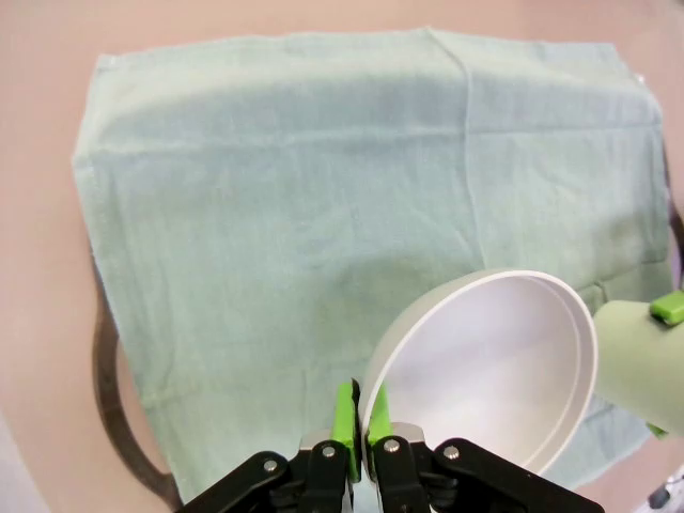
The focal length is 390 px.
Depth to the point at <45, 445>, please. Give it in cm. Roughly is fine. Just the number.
16
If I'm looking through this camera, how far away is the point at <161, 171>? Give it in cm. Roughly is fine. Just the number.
17
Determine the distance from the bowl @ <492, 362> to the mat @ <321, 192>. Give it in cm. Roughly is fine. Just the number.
12
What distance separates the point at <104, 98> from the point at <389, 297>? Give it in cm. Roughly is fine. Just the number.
18
